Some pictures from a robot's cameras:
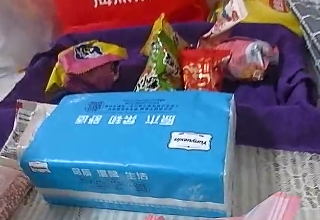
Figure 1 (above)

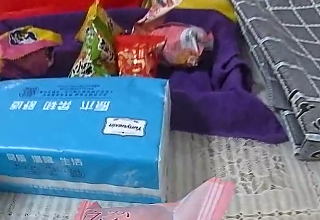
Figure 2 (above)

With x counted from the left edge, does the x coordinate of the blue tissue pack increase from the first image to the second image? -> no
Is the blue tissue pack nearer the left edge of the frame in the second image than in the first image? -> yes
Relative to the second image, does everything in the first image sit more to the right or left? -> right
